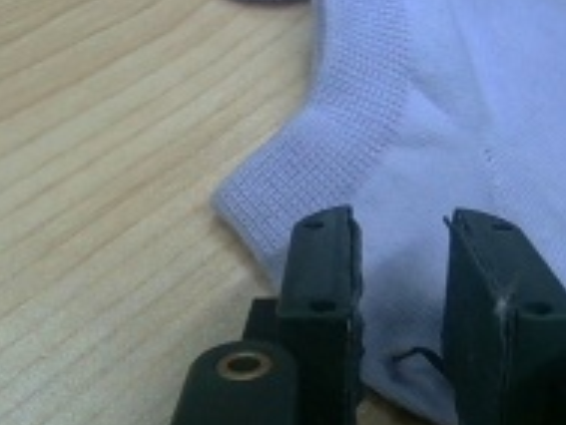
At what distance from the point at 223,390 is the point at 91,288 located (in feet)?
0.181

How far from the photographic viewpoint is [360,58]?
12.4 cm

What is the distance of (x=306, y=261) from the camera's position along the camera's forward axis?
82mm

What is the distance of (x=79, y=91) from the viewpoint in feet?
0.447

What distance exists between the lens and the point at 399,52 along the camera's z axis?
0.125 m

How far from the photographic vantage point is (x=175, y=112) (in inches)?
5.24

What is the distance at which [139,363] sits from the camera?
0.105m

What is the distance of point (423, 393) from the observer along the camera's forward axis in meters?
0.090

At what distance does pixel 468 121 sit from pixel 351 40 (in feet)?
0.089

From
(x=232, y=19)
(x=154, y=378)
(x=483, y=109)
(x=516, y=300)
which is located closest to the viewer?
(x=516, y=300)

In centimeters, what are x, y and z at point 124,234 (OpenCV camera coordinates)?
(-2.8, 0.4, 11.8)

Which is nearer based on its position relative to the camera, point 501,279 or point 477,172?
point 501,279

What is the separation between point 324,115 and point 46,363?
0.064 m

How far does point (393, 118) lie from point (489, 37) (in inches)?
1.45

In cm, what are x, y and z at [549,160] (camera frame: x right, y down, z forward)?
(5.2, -1.0, 12.2)

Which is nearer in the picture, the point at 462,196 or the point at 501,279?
the point at 501,279

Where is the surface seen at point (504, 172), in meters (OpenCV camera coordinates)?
(0.038, -0.007, 0.108)

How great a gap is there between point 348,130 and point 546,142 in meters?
0.041

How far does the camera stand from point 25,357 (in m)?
0.106

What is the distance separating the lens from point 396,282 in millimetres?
96

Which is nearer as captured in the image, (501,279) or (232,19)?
(501,279)

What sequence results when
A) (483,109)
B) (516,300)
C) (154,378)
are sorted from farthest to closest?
1. (483,109)
2. (154,378)
3. (516,300)

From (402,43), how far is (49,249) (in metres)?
0.075
